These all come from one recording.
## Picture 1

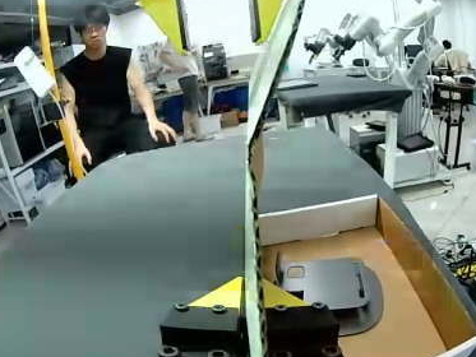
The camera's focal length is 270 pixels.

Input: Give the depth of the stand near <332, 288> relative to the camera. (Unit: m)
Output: 0.184
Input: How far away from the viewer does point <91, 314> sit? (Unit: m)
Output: 0.222
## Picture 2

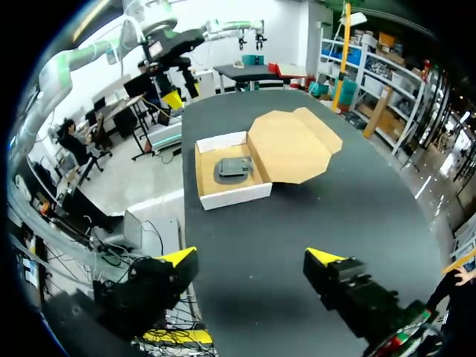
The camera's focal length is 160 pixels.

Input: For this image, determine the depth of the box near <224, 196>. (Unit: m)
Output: 0.296
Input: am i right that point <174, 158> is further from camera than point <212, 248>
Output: Yes
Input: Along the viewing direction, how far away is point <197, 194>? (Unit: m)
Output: 0.346
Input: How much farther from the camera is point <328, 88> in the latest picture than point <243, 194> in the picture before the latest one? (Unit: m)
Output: 1.817
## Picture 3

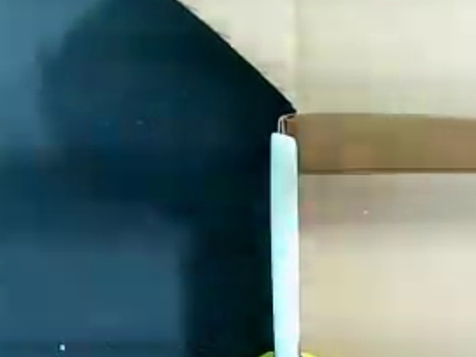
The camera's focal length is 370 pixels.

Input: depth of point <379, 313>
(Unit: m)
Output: 0.100
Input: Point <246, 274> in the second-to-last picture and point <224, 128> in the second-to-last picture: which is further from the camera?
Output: point <224, 128> in the second-to-last picture
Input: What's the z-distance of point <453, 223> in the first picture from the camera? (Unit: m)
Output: 1.231
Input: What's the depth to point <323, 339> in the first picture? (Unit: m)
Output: 0.070
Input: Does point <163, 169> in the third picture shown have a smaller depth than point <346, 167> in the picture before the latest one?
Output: Yes
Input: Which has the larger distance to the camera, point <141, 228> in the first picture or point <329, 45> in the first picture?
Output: point <329, 45> in the first picture
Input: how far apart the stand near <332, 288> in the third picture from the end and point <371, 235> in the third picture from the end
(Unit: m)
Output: 0.108
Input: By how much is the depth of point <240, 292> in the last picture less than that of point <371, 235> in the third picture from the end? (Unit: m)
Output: 0.151
